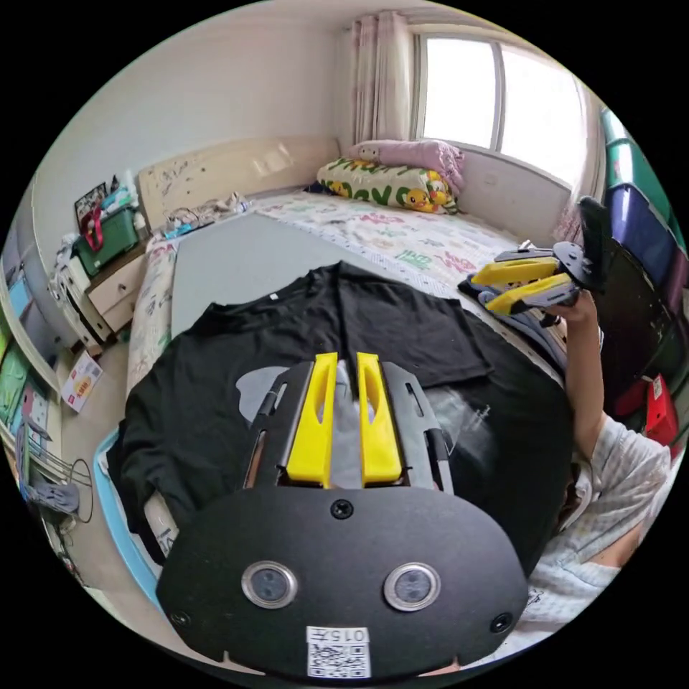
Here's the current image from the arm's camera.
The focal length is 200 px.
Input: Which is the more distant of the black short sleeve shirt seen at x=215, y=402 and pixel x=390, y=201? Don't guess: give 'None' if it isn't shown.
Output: pixel x=390, y=201
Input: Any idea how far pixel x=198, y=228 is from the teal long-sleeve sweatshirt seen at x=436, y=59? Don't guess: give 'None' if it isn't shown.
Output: None
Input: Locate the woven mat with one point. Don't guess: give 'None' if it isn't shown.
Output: None
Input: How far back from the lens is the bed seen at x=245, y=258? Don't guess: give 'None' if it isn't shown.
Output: 788 mm
